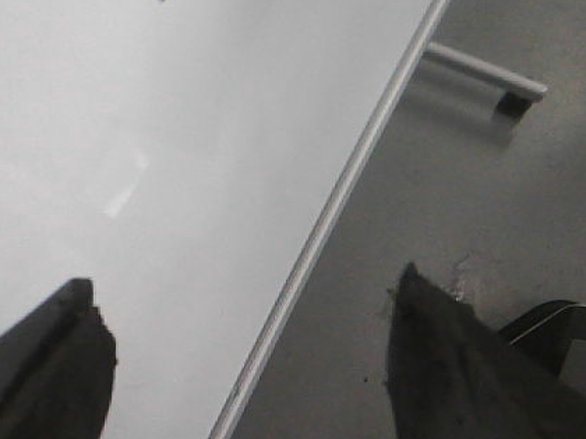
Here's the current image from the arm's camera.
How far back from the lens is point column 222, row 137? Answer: 38.2 centimeters
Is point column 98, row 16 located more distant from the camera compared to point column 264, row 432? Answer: no
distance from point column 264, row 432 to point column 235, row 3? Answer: 88.1 centimeters
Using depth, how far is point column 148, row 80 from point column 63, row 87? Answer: 4.7 centimeters
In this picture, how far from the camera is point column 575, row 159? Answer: 124.2 centimeters
